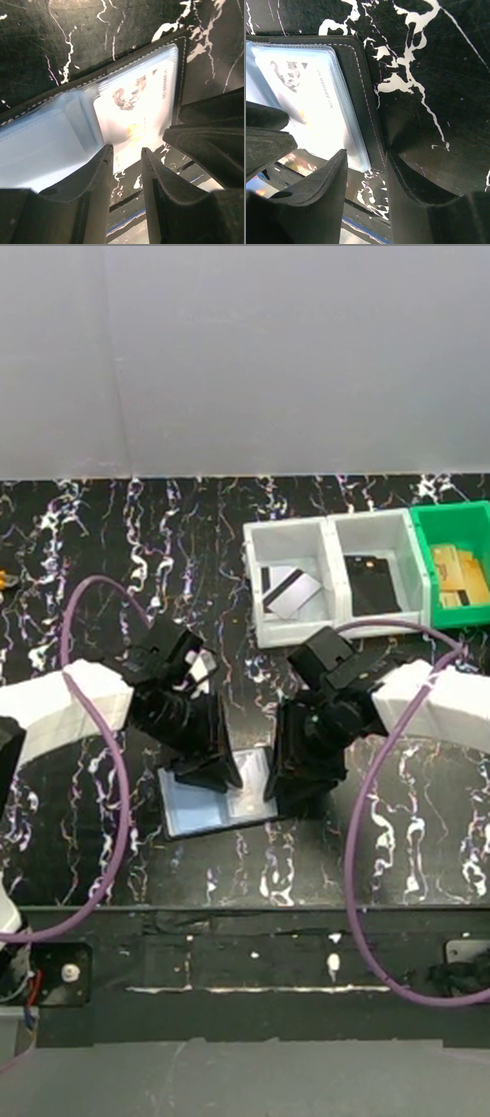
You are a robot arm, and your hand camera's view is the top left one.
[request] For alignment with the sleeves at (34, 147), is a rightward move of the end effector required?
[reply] No.
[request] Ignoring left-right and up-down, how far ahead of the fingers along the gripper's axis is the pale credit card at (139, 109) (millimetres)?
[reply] 25 millimetres or so.
